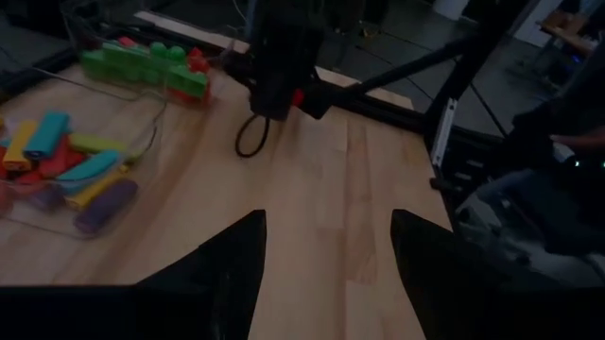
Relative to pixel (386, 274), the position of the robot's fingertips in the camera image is higher.
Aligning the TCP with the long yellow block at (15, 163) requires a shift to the left.
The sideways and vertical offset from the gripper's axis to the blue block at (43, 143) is 317 mm left and 32 mm down.
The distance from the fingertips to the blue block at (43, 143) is 402 mm.
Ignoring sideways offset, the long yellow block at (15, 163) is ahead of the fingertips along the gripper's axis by 226 mm.
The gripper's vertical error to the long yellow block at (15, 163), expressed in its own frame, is 51 mm down.
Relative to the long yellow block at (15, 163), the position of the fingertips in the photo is lower.
